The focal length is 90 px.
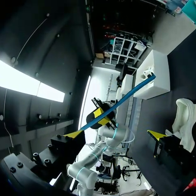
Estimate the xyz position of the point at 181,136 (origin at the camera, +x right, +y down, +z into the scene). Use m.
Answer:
(0.281, 0.137, 0.169)

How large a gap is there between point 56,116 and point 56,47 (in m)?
2.94

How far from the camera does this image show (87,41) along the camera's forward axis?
3.56 metres

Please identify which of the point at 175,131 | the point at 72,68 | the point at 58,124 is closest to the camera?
the point at 175,131

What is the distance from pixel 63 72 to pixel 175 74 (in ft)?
13.15

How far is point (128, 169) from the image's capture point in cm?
211.8

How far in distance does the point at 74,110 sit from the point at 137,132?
15.011 feet

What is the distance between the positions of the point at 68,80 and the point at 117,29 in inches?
131.14

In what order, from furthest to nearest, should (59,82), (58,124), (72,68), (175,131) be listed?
(72,68) > (59,82) > (58,124) > (175,131)

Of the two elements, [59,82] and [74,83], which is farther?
[74,83]

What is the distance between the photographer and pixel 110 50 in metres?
3.52

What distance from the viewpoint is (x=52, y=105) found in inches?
132.17

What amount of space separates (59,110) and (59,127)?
907 millimetres

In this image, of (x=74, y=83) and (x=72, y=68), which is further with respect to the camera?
(x=74, y=83)

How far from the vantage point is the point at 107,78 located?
4961 millimetres

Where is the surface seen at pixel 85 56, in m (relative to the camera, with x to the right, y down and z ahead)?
(-0.828, -2.365, 4.476)

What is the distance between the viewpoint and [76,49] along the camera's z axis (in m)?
3.91

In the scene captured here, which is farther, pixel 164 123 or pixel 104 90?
pixel 104 90

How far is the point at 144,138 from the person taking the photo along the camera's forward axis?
620 mm

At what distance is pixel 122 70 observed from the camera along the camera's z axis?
12.234 ft

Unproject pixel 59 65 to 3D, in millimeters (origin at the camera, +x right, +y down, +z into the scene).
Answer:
(-1679, -1350, 3171)

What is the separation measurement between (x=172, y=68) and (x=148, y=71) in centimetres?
23.5

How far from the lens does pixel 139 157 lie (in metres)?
0.58
